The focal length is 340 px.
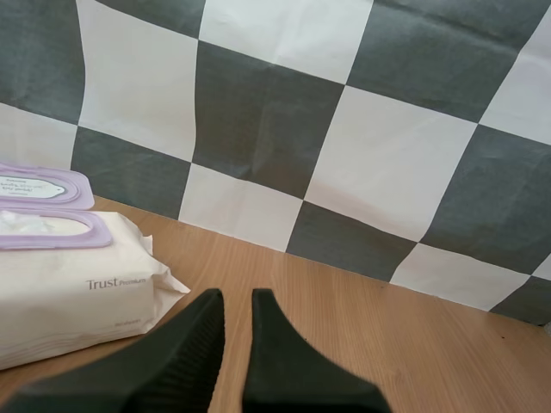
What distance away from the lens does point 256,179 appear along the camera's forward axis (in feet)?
1.43

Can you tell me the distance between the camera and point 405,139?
38.0cm

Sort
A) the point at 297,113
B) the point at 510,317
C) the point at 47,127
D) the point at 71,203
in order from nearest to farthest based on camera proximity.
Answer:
the point at 71,203, the point at 297,113, the point at 47,127, the point at 510,317

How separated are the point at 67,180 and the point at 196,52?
0.611 feet

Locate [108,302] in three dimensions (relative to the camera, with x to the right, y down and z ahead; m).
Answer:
(-0.122, 0.067, 0.240)

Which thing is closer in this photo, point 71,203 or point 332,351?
point 71,203

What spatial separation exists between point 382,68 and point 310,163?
0.13m

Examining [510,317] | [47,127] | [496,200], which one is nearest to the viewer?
[496,200]

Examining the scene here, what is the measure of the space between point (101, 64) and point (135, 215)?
7.53 inches

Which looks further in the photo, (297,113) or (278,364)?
(297,113)

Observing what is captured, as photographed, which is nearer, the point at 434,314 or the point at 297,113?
the point at 297,113

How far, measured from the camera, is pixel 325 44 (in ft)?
1.10

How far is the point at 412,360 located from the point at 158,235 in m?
0.33

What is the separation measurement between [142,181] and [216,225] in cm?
11.8

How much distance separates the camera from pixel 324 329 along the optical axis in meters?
0.36

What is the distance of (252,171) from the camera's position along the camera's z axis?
430 millimetres

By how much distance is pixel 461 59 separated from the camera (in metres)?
0.34

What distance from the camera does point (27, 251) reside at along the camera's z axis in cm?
21.9

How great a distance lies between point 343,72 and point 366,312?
28.2 centimetres

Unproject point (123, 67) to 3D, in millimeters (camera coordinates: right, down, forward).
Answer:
(-181, -168, 389)

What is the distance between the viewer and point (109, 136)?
0.44 m

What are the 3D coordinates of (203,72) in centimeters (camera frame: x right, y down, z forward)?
(-8.1, -15.0, 36.3)

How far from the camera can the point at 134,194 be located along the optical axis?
1.517 ft
